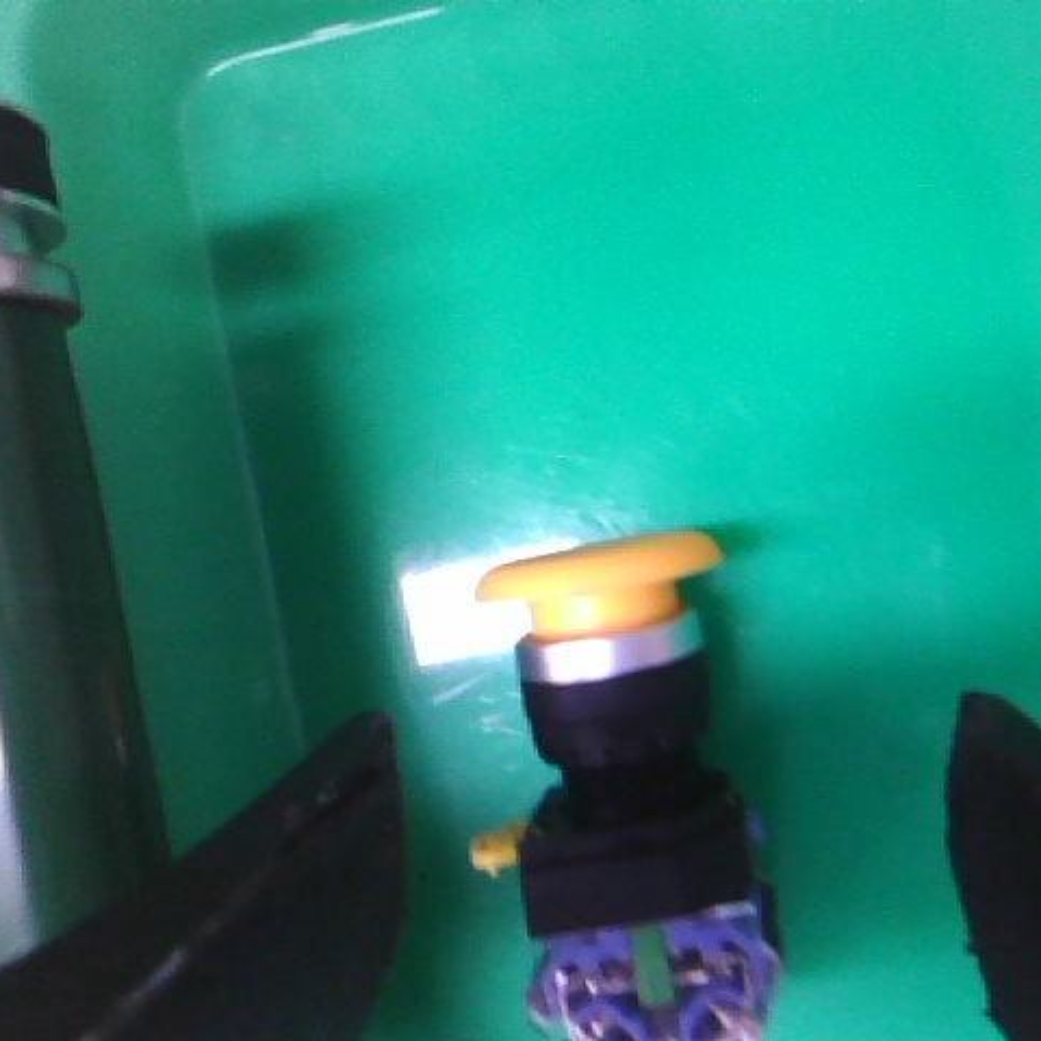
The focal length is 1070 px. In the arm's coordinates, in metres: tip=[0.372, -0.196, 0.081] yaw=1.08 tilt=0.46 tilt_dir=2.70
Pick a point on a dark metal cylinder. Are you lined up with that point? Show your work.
Dark metal cylinder: at (35, 543)
Where the gripper would land: (700, 739)
Gap right in the picture ≈ -0.077 m
Gap up in the picture ≈ 0.029 m
Picture right, in the arm's axes = (cos(yaw), sin(yaw)) = (cos(1.08), sin(1.08)) = (0.471, 0.882)
Picture up, in the arm's axes = (-sin(yaw), cos(yaw)) = (-0.882, 0.471)
Move = gap right × picture right + gap up × picture up = -0.077 × (0.471, 0.882) + 0.029 × (-0.882, 0.471) = (-0.062, -0.054) m
Goal = tip + move = (0.372, -0.196) + (-0.062, -0.054) = (0.310, -0.250) m
Length of the move = √((-0.062)² + (-0.054)²) = 0.082 m
Lined up (within 0.02 m)? 0.082 ≥ 0.02, so no
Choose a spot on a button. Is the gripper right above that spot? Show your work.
Button: at (625, 738)
Where the gripper would land: (700, 739)
Gap right in the picture ≈ -0.011 m
Gap up in the picture ≈ 0.001 m
Picture right, in the arm's axes = (cos(yaw), sin(yaw)) = (cos(1.08), sin(1.08)) = (0.471, 0.882)
Picture up, in the arm's axes = (-sin(yaw), cos(yaw)) = (-0.882, 0.471)
Move = gap right × picture right + gap up × picture up = -0.011 × (0.471, 0.882) + 0.001 × (-0.882, 0.471) = (-0.006, -0.009) m
Goal = tip + move = (0.372, -0.196) + (-0.006, -0.009) = (0.366, -0.205) m
Length of the move = √((-0.006)² + (-0.009)²) = 0.011 m
Lined up (within 0.02 m)? 0.011 < 0.02, so yes
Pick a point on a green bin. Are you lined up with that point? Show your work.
Green bin: at (957, 326)
Where the gripper would land: (700, 739)
Gap right in the picture ≈ 0.046 m
Gap up in the picture ≈ 0.068 m
Picture right, in the arm's axes = (cos(yaw), sin(yaw)) = (cos(1.08), sin(1.08)) = (0.471, 0.882)
Picture up, in the arm's axes = (-sin(yaw), cos(yaw)) = (-0.882, 0.471)
Move = gap right × picture right + gap up × picture up = 0.046 × (0.471, 0.882) + 0.068 × (-0.882, 0.471) = (-0.038, 0.073) m
Goal = tip + move = (0.372, -0.196) + (-0.038, 0.073) = (0.334, -0.123) m
Length of the move = √((-0.038)² + 0.073²) = 0.082 m
Lined up (within 0.02 m)? 0.082 ≥ 0.02, so no
